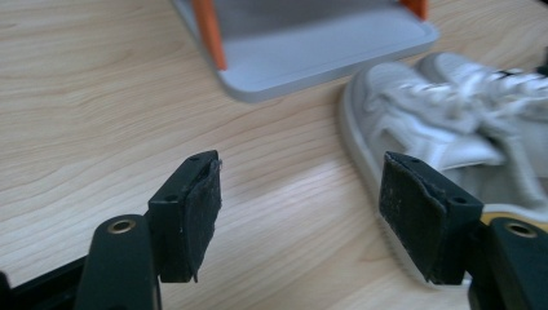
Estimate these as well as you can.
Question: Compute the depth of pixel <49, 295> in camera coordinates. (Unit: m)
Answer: 0.06 m.

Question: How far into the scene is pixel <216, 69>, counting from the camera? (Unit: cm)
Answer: 22 cm.

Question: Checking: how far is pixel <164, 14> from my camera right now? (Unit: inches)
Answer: 10 in.

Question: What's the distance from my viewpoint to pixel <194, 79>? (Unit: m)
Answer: 0.22 m.

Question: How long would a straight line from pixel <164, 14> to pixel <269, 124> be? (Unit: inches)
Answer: 6 in.

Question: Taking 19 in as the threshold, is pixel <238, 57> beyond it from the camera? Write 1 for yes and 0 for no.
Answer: 0

